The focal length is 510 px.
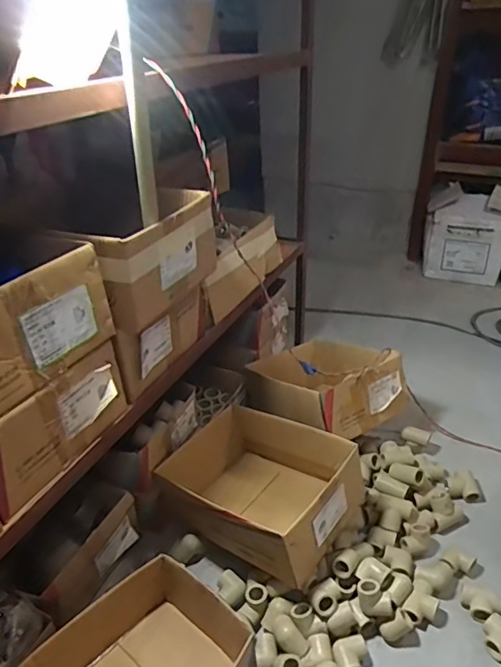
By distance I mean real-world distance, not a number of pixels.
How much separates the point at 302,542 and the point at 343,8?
1.566 m

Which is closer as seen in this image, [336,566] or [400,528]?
[336,566]

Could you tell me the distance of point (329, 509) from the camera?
78.3 cm

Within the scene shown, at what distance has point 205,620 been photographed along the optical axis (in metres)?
0.689

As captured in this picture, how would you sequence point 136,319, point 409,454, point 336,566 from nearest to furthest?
point 136,319 → point 336,566 → point 409,454

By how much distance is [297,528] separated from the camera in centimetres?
72.5

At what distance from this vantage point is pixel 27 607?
67.7 centimetres

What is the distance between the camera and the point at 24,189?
0.940 m

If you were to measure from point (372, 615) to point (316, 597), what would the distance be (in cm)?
9.1

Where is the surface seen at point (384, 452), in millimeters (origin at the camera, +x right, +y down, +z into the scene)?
(272, 242, 1015)

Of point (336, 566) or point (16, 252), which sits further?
point (16, 252)

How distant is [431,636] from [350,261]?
5.007 ft

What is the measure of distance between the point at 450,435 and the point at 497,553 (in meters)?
0.306

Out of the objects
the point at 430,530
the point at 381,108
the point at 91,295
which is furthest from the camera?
the point at 381,108

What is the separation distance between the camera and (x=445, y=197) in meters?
1.706

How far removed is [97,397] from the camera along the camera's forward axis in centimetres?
66.2

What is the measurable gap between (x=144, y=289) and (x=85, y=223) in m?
0.552

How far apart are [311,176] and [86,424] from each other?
1.527 m

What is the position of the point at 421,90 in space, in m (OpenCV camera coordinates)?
(0.542, -0.764, 1.648)

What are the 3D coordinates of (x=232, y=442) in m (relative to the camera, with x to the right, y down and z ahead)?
(-0.035, 0.223, 1.025)

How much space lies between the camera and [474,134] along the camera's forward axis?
1650 mm

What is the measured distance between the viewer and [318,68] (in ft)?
5.652

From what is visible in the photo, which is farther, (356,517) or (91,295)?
(356,517)
